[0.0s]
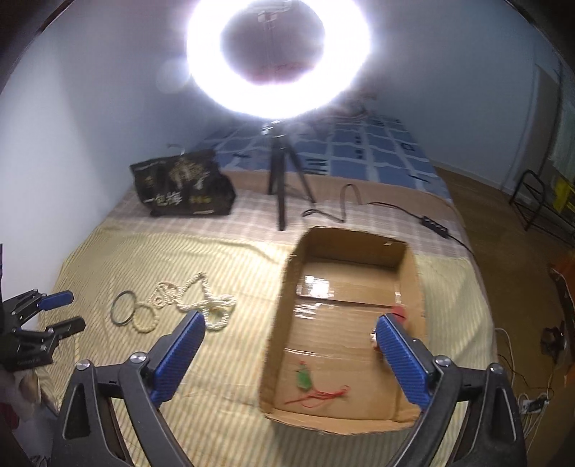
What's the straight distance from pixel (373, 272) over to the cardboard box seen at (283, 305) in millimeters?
165

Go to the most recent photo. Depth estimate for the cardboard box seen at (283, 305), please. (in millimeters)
266

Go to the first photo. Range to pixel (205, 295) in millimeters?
332

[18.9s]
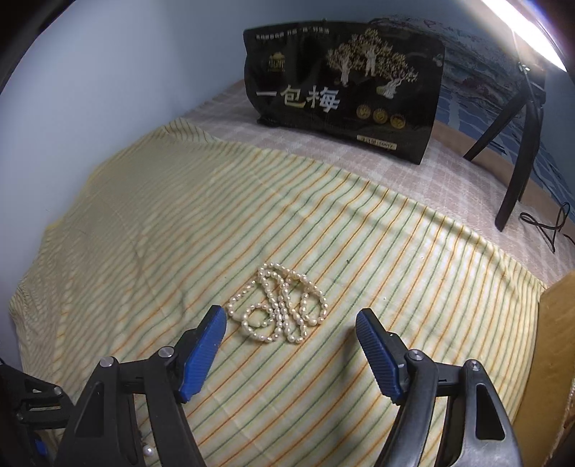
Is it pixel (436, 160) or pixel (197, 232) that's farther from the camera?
pixel (436, 160)

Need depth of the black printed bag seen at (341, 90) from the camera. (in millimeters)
193

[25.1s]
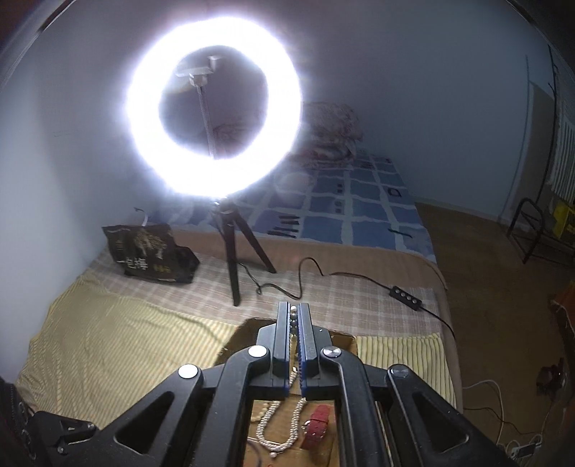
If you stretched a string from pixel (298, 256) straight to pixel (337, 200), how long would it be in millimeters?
355

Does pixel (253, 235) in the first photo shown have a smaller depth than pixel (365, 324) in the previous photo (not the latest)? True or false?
false

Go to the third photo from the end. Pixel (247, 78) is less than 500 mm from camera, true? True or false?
true

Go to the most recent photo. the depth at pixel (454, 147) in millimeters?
1124

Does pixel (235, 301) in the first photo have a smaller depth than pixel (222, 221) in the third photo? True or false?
true

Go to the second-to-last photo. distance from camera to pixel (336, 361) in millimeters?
114

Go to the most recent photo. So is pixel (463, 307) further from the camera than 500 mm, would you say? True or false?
true

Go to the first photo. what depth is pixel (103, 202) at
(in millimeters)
491

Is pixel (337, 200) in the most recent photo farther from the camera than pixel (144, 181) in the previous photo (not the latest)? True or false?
true

